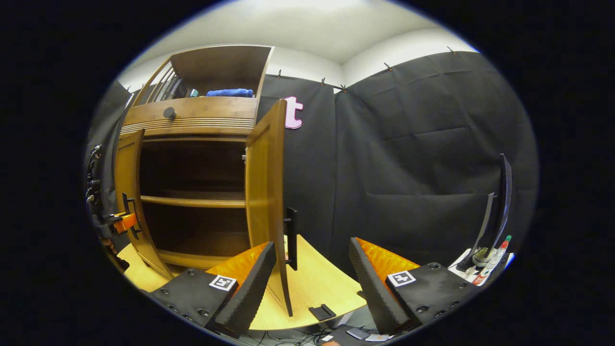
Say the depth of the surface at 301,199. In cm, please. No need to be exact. 114 cm.
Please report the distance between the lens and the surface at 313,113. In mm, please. 1161 mm.
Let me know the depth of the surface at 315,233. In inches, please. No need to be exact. 46 in.
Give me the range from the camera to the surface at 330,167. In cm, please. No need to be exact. 121 cm.
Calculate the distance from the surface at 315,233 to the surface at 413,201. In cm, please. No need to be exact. 81 cm.
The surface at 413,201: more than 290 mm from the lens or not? Yes.
